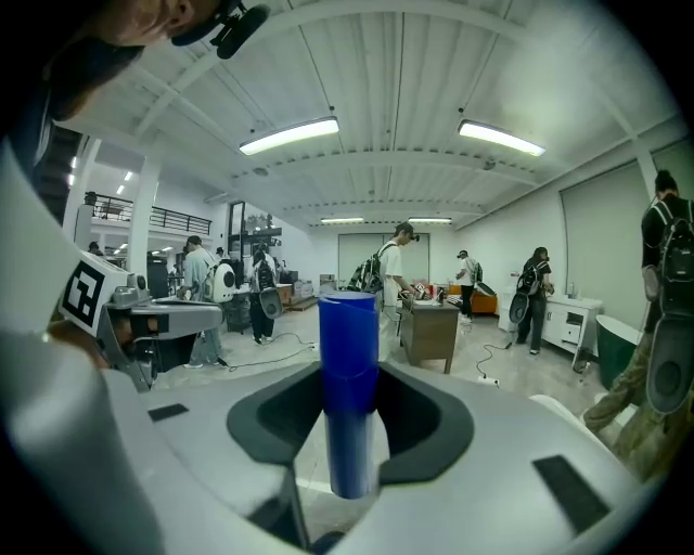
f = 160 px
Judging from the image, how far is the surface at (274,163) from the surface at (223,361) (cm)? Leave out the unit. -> 304.8
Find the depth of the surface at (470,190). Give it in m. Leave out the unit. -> 2.876
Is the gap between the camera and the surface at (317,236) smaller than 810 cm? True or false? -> true
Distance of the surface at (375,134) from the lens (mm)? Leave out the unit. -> 1741
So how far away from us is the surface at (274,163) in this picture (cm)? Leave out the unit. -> 225.1
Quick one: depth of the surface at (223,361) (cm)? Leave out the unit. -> 162.4
